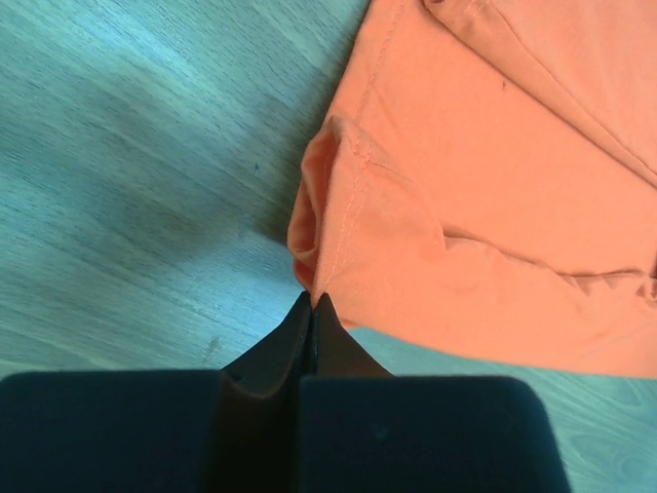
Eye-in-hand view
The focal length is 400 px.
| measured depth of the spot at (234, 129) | 0.157 m |
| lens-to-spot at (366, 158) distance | 0.188 m |
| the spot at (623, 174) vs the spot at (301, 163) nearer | the spot at (301, 163) |
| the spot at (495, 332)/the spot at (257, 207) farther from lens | the spot at (495, 332) |
